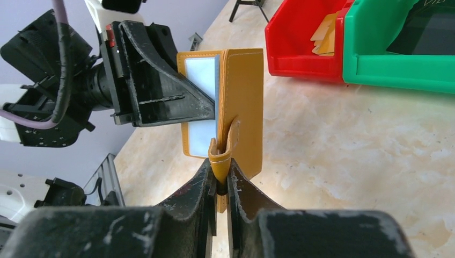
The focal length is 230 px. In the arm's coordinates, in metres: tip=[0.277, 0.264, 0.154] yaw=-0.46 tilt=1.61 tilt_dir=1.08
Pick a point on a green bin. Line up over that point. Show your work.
Green bin: pixel (375, 67)
Where the gripper would land: (312, 227)
Offset right in the picture ≈ 0.116 m
Offset up in the picture ≈ 0.110 m
Picture right, in the arm's axes = (cos(yaw), sin(yaw)) = (cos(-0.46), sin(-0.46)) = (0.896, -0.444)
Picture up, in the arm's axes = (-sin(yaw), cos(yaw)) = (0.444, 0.896)
Move = offset right * picture right + offset up * picture up = 0.116 * (0.896, -0.444) + 0.110 * (0.444, 0.896) = (0.153, 0.047) m
Goal = tip + move = (0.277, 0.264) + (0.153, 0.047) = (0.430, 0.311) m
Length of the move = sqrt(0.153^2 + 0.047^2) = 0.160 m
Lined up already (within 0.02 m)? 0.160 >= 0.02, so no
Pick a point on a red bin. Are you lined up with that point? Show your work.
Red bin: pixel (298, 18)
Where the gripper would land: (312, 227)
Offset right in the picture ≈ 0.076 m (as if seen from straight overhead; perspective puts the point's pixel left of the landing spot)
Offset up in the picture ≈ 0.268 m
Picture right, in the arm's axes = (cos(yaw), sin(yaw)) = (cos(-0.46), sin(-0.46)) = (0.896, -0.444)
Picture up, in the arm's axes = (-sin(yaw), cos(yaw)) = (0.444, 0.896)
Move = offset right * picture right + offset up * picture up = 0.076 * (0.896, -0.444) + 0.268 * (0.444, 0.896) = (0.187, 0.206) m
Goal = tip + move = (0.277, 0.264) + (0.187, 0.206) = (0.464, 0.470) m
Length of the move = sqrt(0.187^2 + 0.206^2) = 0.278 m
Lined up (within 0.02 m)? 0.278 >= 0.02, so no
